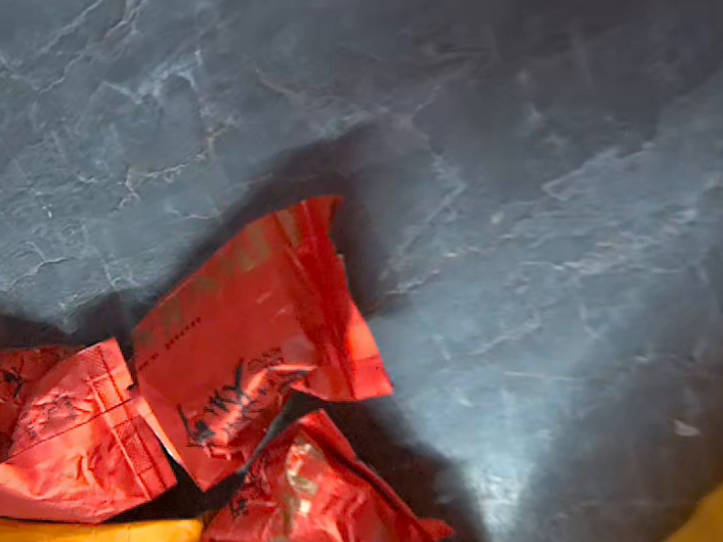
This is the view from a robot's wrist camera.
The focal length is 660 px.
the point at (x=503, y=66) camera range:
19.2 cm.
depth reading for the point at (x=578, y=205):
19.5 cm.
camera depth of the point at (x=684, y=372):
19.8 cm.
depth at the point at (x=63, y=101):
21.1 cm.
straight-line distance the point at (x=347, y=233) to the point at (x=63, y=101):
10.5 cm.
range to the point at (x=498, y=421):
20.8 cm.
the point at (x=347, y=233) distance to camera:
20.6 cm.
